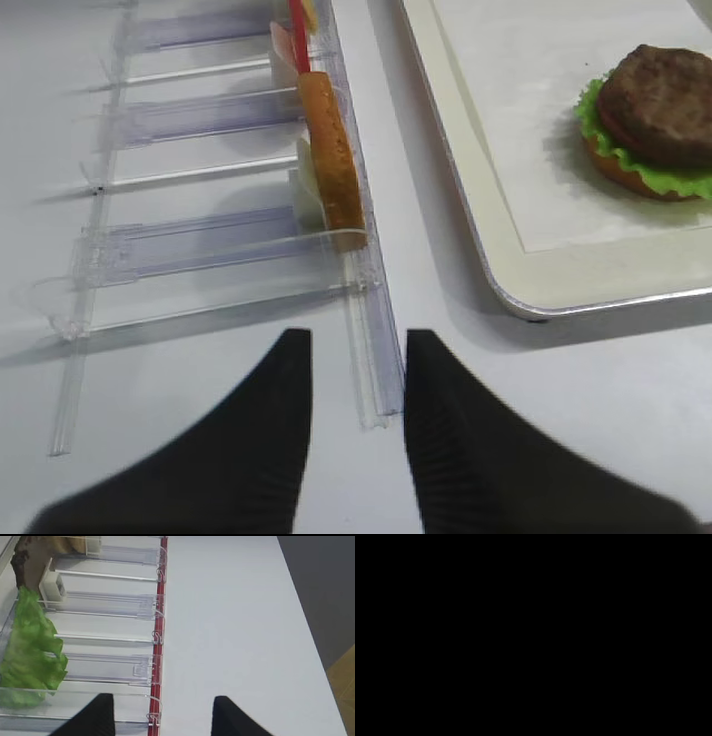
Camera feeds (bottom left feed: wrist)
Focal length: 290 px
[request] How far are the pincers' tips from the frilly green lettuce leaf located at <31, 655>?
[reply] 19.0 centimeters.
